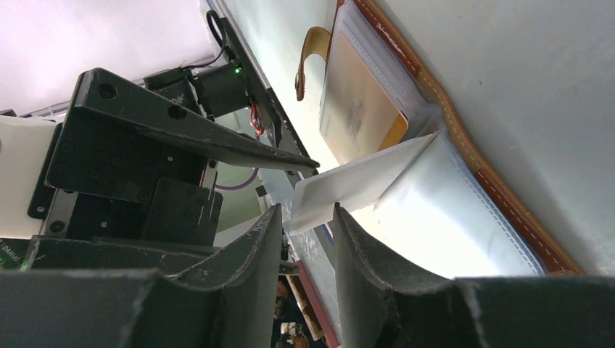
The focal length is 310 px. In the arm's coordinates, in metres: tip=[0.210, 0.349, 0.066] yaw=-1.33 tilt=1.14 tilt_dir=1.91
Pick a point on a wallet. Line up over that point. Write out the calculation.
Wallet: pixel (558, 262)
Spot straight below the gripper: (306, 209)
Offset right in the image: about 0.068 m
Offset up in the image: about 0.040 m, after correcting for the viewing angle (in raw pixels, the point is below the landing spot)
Image right, in the arm's axes = (cos(yaw), sin(yaw)) = (cos(-1.33), sin(-1.33)) = (0.238, -0.971)
Image up, in the arm's axes = (-sin(yaw), cos(yaw)) = (0.971, 0.238)
Move = offset right * image right + offset up * image up = 0.068 * (0.238, -0.971) + 0.040 * (0.971, 0.238) = (0.055, -0.057) m
New position = tip + move = (0.210, 0.349) + (0.055, -0.057) = (0.265, 0.292) m
Length of the move = sqrt(0.055^2 + (-0.057)^2) = 0.079 m
Lined up before the move (within 0.02 m)? 0.079 >= 0.02, so no
